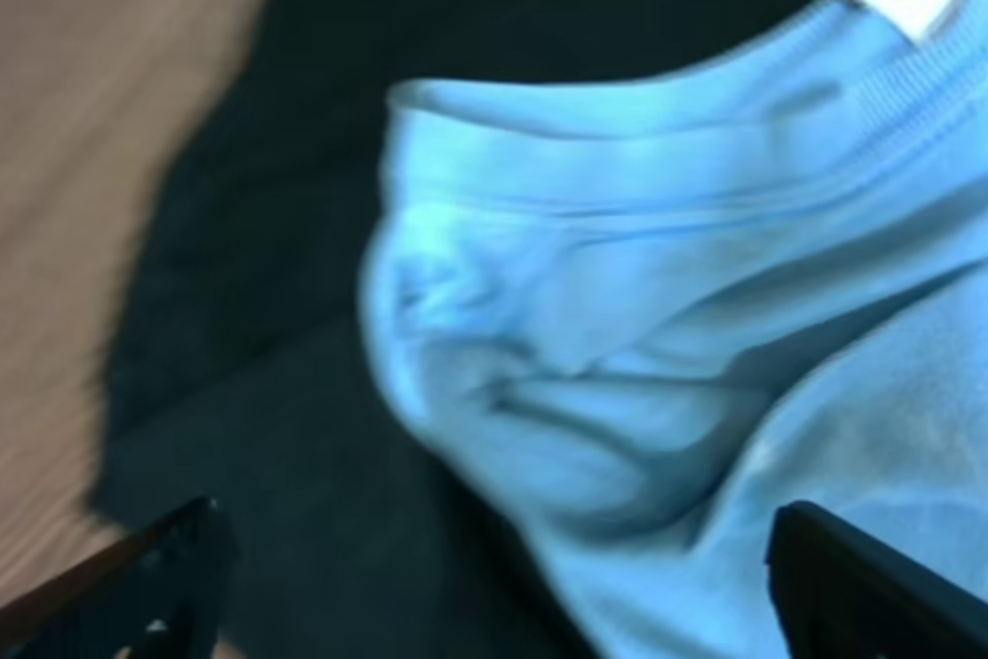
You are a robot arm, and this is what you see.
How far must the jaws travel forward to reach the level of the black cloth at column 388, row 572?
Options: 37 millimeters | 64 millimeters
Answer:
64 millimeters
Please tell me how far I should go up or down in the gripper's frame to center on the black cloth at column 388, row 572.
Options: down: 77 millimeters | up: 77 millimeters
Answer:
down: 77 millimeters
Does the black cloth at column 388, row 572 lie left or right of the jaws?
Options: left | right
Answer:
left
